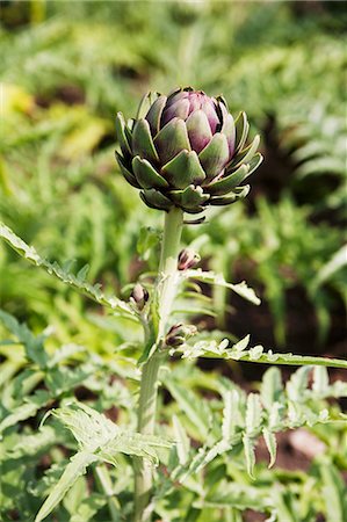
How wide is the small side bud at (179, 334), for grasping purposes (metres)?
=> 0.014 m
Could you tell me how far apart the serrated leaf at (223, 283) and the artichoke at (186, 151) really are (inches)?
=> 4.6 in
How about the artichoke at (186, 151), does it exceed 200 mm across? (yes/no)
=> No
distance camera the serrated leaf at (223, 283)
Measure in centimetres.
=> 77.6 cm
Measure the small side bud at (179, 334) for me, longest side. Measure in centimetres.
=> 2.3 cm
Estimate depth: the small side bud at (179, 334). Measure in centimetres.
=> 76.8 cm
